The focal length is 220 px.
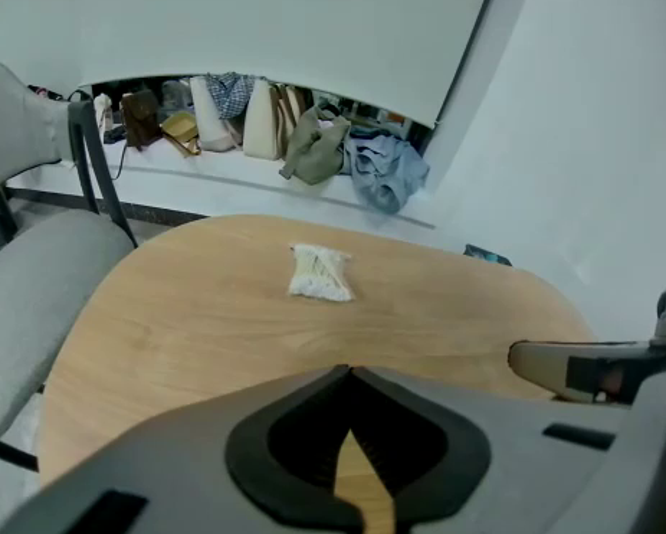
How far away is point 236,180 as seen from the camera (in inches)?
29.25

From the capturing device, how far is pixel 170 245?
266mm

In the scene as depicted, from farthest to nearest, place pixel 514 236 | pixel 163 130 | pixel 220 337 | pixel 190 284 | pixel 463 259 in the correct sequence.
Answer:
pixel 514 236 > pixel 163 130 > pixel 463 259 > pixel 190 284 > pixel 220 337

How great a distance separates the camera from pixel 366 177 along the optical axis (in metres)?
0.73

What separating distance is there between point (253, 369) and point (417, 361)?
0.589ft

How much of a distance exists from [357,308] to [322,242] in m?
0.13

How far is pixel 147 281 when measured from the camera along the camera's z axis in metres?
0.22

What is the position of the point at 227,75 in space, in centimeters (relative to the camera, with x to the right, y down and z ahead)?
(-35.2, -61.7, 53.5)

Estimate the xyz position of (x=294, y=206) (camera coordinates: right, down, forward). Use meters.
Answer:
(-0.153, -0.235, 0.827)

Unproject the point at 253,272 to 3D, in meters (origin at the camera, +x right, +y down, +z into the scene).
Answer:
(-0.100, 0.007, 0.270)

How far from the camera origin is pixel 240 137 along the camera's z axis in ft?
2.19

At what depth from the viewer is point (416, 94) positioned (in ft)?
2.21

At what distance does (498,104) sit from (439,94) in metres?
0.25

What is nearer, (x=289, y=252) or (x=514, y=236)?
(x=289, y=252)

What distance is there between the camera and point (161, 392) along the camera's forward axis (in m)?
0.15

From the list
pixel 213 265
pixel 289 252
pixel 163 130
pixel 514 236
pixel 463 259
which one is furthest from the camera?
pixel 514 236

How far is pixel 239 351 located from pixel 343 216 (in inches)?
28.59

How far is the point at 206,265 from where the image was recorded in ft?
0.85

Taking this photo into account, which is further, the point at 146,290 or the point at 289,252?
the point at 289,252

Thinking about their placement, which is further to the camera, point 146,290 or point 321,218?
point 321,218

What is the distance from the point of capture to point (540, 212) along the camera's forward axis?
0.75 meters

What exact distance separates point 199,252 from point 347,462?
0.29 meters

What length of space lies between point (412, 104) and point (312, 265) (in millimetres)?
844
